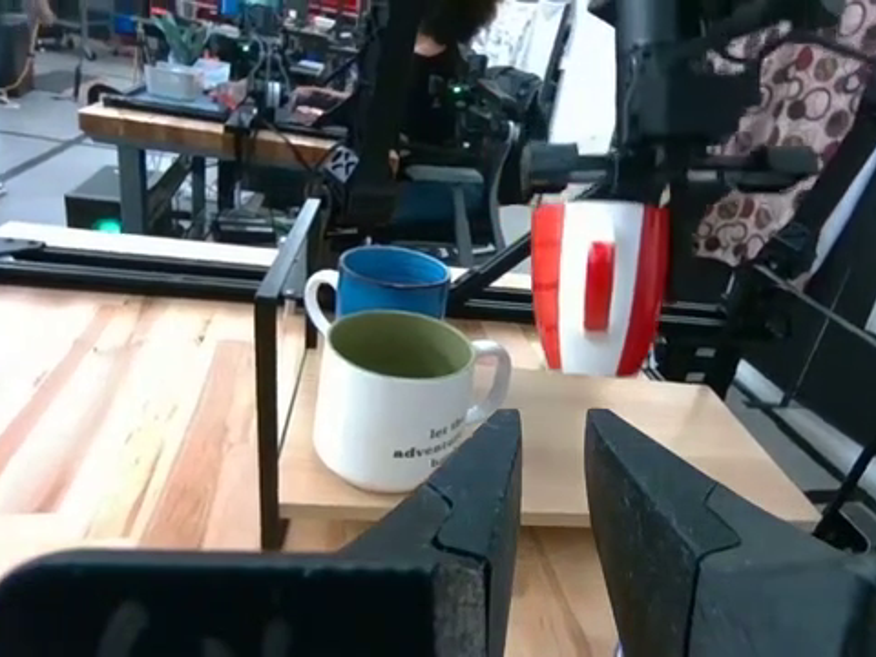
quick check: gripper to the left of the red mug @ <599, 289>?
Yes.

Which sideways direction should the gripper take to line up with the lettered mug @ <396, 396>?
Left.

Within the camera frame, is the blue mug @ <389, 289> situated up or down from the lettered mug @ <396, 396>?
Up.

